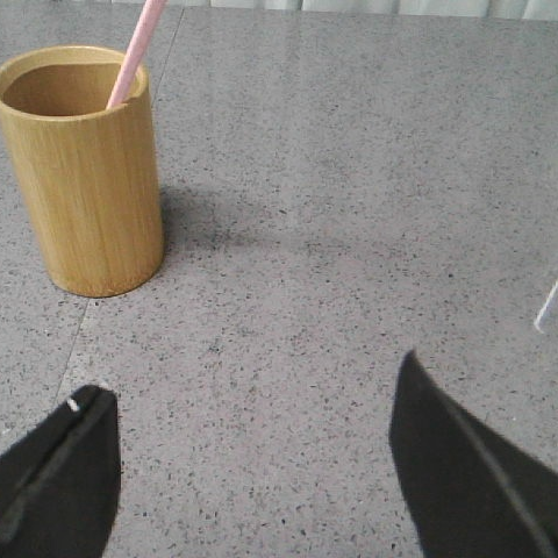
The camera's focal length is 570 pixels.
For the fingers to line up with the bamboo holder at (83, 157), the hand should shift 8 centimeters to the left.
In the pointing direction, the distance still to close between the jaws and the bamboo holder at (83, 157) is 20 centimeters.
From the hand camera's perspective, the bamboo holder at (83, 157) is offset from the gripper centerline by 2 centimeters up.
